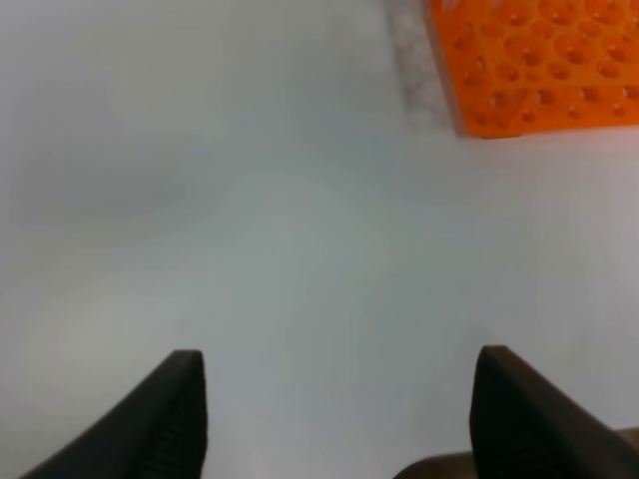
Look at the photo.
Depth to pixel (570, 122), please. In camera coordinates, pixel (570, 122) has a depth of 44.8 centimetres.
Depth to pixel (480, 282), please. In camera coordinates, pixel (480, 282) has a depth of 38.9 centimetres.
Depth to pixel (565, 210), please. In camera coordinates, pixel (565, 210) has a depth of 42.4 centimetres.
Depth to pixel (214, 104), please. In camera coordinates, pixel (214, 104) has a depth of 42.7 centimetres.
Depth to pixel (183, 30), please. In camera coordinates, pixel (183, 30) has a depth of 45.5 centimetres.
